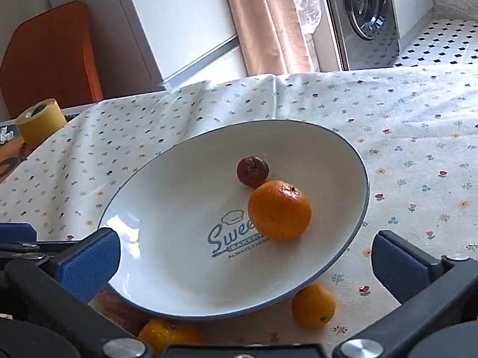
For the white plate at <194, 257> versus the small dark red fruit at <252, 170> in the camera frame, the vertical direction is down.
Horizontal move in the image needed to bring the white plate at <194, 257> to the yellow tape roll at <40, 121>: left.
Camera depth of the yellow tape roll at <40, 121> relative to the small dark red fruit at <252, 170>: farther.
